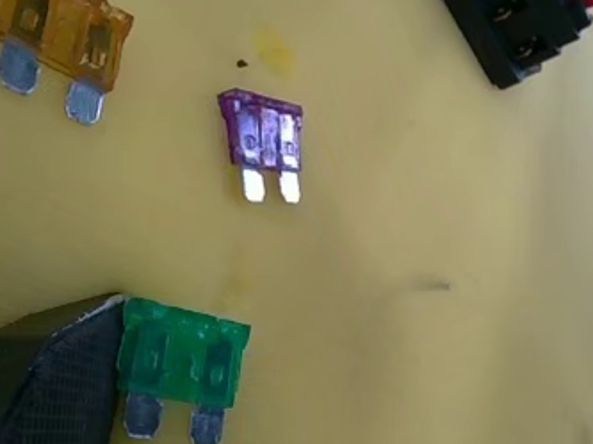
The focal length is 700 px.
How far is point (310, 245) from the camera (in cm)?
13.2
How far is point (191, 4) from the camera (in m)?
0.12
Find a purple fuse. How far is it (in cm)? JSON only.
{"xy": [264, 125], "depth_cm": 12.6}
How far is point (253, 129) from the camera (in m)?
0.12
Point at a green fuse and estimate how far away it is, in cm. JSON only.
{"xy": [182, 353], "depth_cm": 9.8}
